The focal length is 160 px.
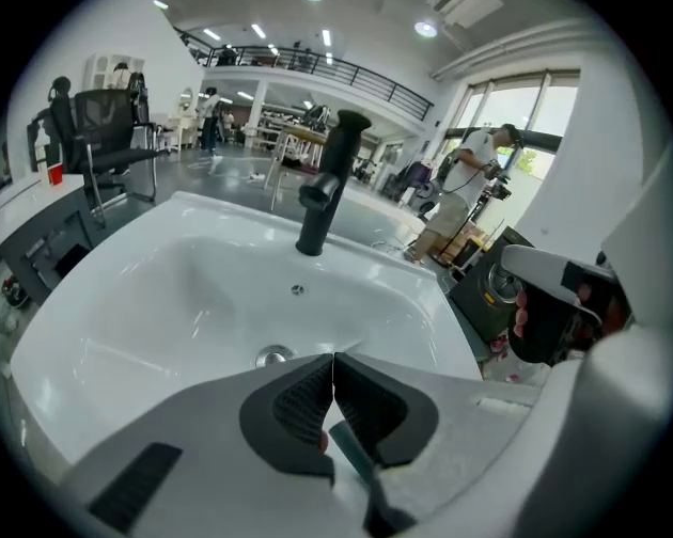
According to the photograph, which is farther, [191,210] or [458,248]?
[458,248]

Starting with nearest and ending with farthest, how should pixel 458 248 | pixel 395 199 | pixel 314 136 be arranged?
pixel 314 136, pixel 458 248, pixel 395 199

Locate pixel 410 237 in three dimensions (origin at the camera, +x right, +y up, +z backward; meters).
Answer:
(1.090, 0.466, -2.244)

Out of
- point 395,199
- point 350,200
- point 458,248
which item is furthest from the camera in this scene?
point 395,199

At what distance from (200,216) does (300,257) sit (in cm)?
19.8

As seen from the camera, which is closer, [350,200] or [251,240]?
[251,240]

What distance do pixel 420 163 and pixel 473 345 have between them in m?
3.980

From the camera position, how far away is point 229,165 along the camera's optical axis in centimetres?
203.1

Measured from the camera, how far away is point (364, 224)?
1870mm

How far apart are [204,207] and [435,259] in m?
2.351

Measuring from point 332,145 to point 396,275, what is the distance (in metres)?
0.237

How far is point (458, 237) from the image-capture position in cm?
195.0

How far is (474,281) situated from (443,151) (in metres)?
4.040

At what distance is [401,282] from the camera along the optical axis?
28.8 centimetres

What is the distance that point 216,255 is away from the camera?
193 mm

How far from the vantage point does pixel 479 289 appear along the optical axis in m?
1.147

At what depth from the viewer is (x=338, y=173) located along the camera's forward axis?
176 mm

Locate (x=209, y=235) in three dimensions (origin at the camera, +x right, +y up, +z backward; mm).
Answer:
(-193, 52, -207)

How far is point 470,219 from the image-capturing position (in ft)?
7.727

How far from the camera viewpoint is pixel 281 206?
1.463 metres

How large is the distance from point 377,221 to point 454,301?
1.389 meters

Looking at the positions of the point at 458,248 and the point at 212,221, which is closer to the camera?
the point at 212,221

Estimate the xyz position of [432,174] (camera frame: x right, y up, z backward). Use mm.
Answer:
(2258, 2242, -3211)
